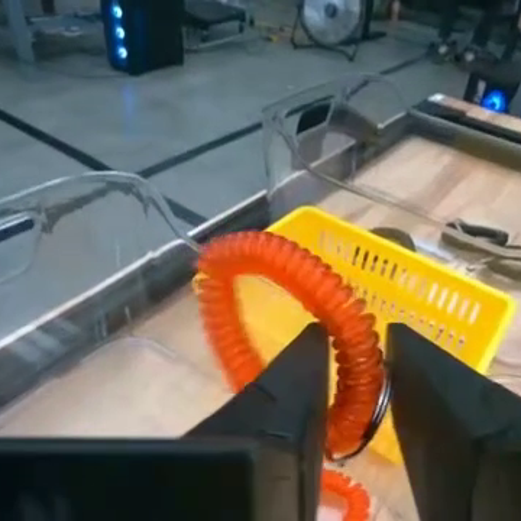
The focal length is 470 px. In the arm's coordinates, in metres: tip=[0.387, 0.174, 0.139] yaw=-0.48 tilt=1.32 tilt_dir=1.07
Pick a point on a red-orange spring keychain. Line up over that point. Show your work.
Red-orange spring keychain: at (332, 304)
Where the gripper would land: (360, 346)
Offset right in the image: about -0.008 m
Offset up in the image: about -0.002 m
Image right, in the arm's axes = (cos(yaw), sin(yaw)) = (cos(-0.48), sin(-0.48)) = (0.887, -0.462)
Image up, in the arm's axes = (-sin(yaw), cos(yaw)) = (0.462, 0.887)
Move = offset right * image right + offset up * image up = -0.008 * (0.887, -0.462) + (-0.002) * (0.462, 0.887) = (-0.008, 0.002) m
New position = tip + move = (0.387, 0.174) + (-0.008, 0.002) = (0.379, 0.176) m
Distance to move = sqrt((-0.008)^2 + 0.002^2) = 0.008 m
Lined up to begin with (within 0.02 m)? 0.008 < 0.02, so yes
